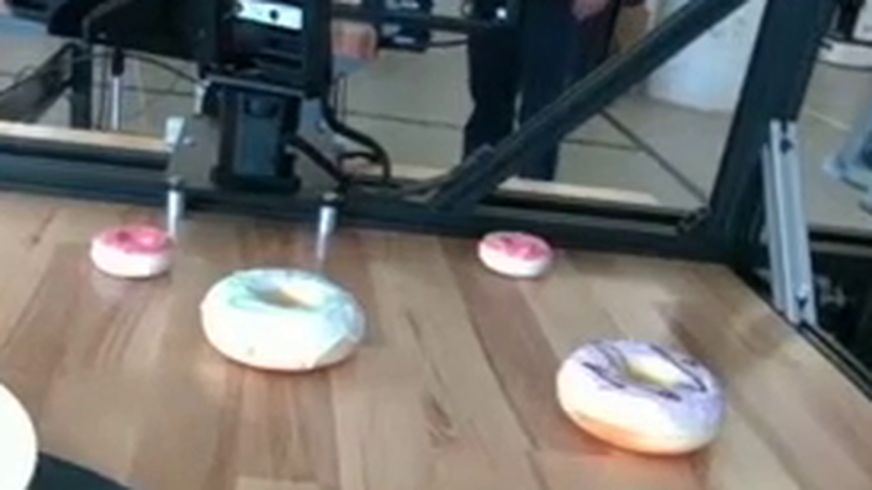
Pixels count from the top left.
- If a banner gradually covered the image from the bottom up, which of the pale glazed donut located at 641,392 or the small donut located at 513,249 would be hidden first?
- the pale glazed donut
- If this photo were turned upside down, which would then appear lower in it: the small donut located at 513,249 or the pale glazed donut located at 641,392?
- the small donut
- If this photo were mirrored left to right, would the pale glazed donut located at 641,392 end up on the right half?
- no
